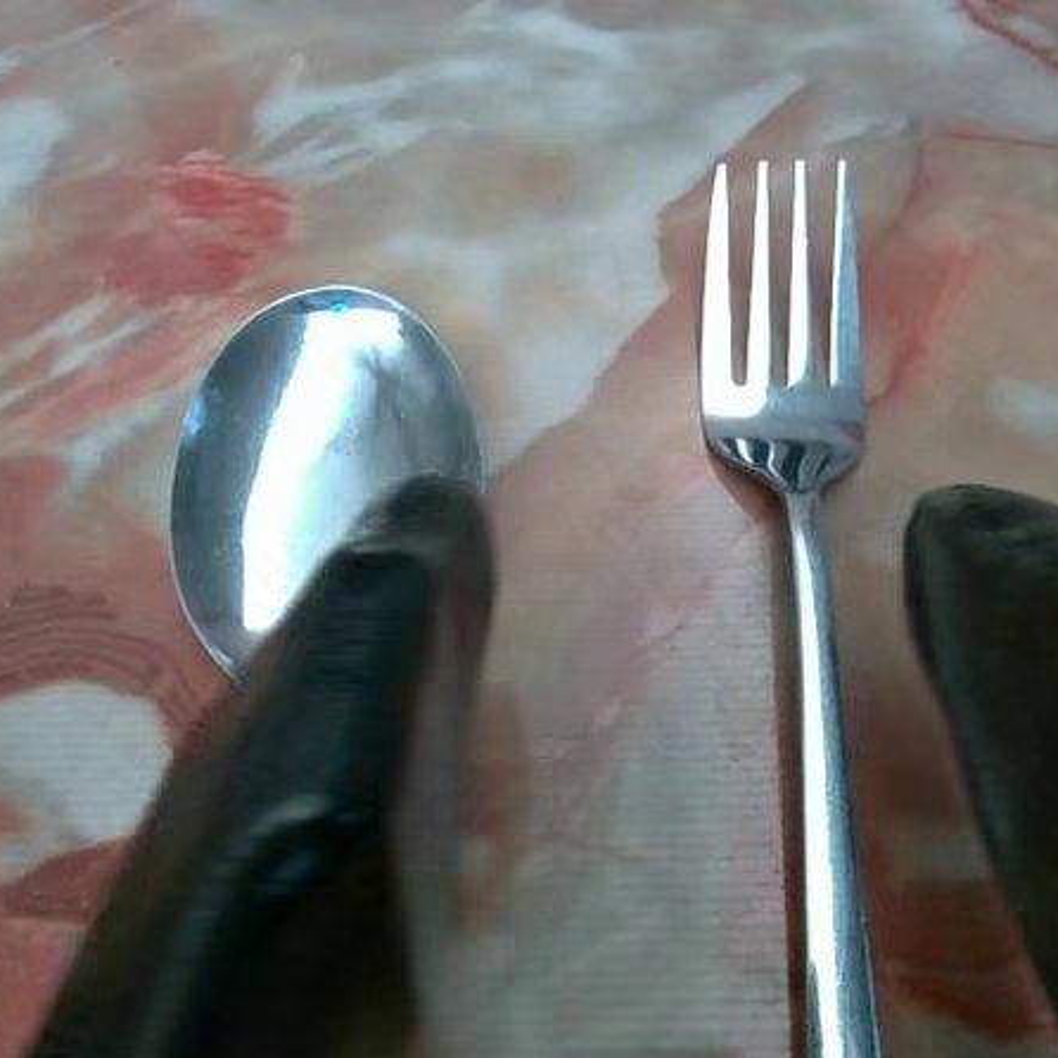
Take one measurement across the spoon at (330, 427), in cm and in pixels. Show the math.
Real size ≈ 4.3 cm
Opposite edges: (174, 550), (441, 341)
Apparent size = sqrt((441 - 174)^2 + (550 - 341)^2) = 339 px
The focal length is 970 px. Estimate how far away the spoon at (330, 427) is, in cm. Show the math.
Distance from the camera = focal length * real size / apparent size = 970 * 4.3 / 339 = 12.3 cm
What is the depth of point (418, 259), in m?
0.17
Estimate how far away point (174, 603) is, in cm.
12.9
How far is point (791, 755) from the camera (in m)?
0.11
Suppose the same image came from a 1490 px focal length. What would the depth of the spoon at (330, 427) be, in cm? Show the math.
Distance from the camera = focal length * real size / apparent size = 1490 * 4.3 / 339 = 18.9 cm
